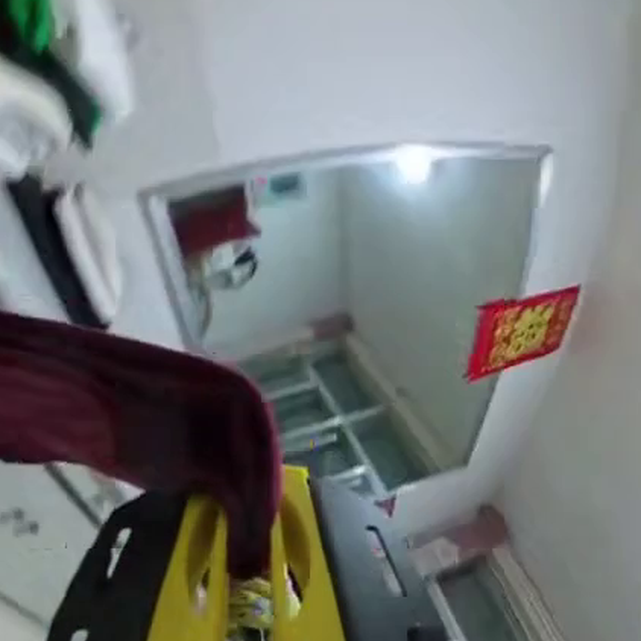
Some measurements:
Seen from the camera, pixel (419, 635) lies at a depth of 6 centimeters.
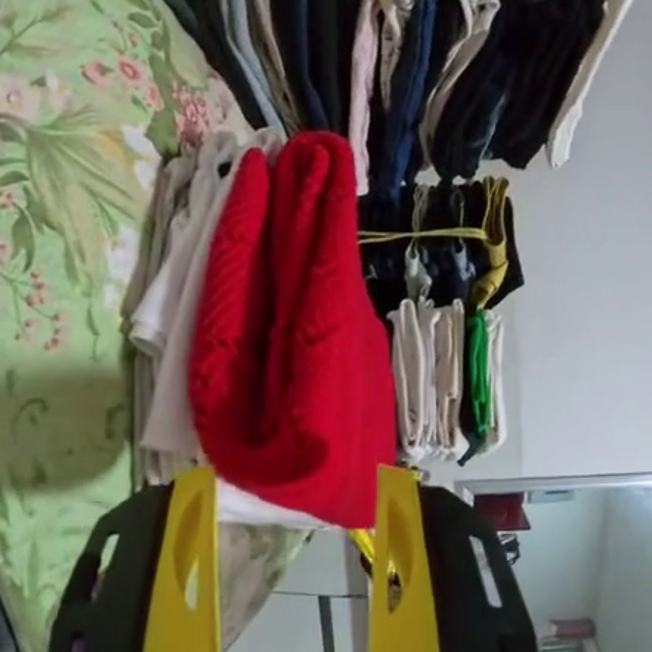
Seen from the camera, pixel (587, 252) lies at a depth of 151 centimeters.
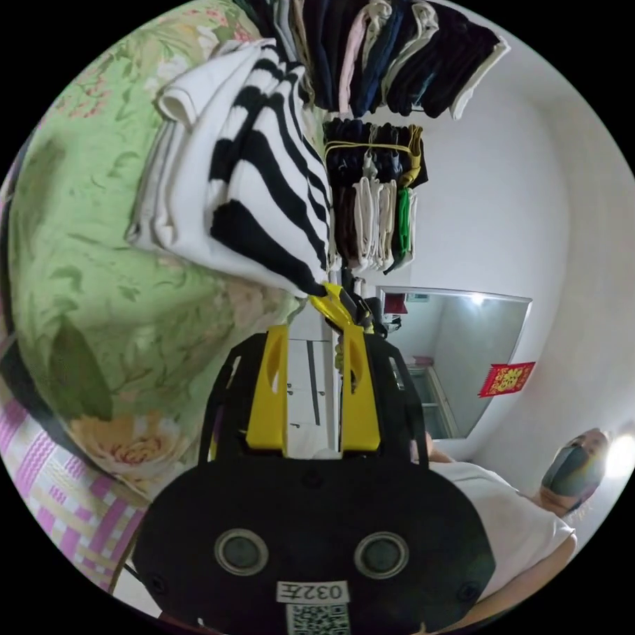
Seen from the camera, pixel (267, 357) lies at a depth of 9 centimeters.
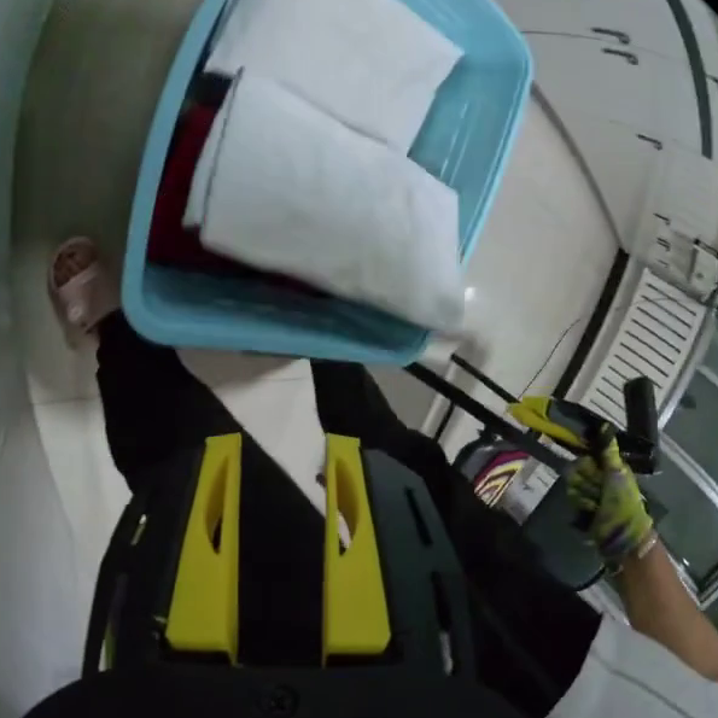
Seen from the camera, pixel (393, 643) lies at a depth of 5 centimeters.
